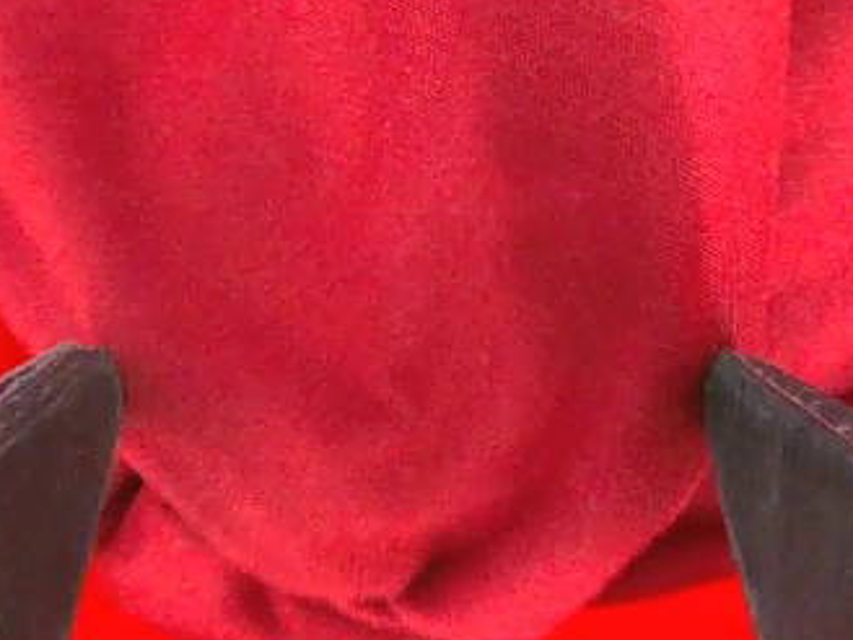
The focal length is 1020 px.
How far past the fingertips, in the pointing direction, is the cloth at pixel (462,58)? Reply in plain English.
Approx. 1.3 inches.
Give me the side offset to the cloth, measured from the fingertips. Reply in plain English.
0.3 inches right to line up with the cloth.
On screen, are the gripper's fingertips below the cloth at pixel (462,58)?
Yes.
